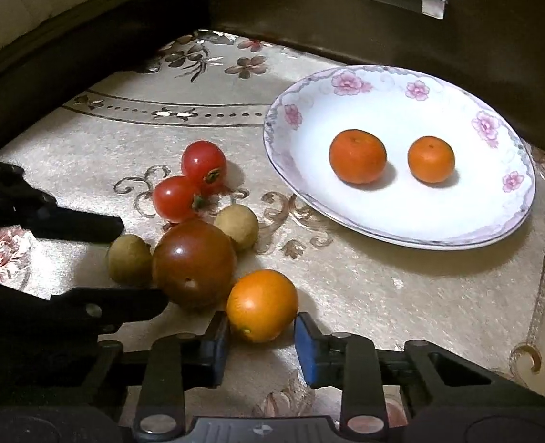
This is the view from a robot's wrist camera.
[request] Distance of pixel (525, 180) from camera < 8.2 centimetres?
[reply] no
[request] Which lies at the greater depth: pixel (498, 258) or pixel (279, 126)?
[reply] pixel (279, 126)
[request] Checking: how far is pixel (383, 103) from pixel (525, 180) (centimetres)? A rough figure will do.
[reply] 13
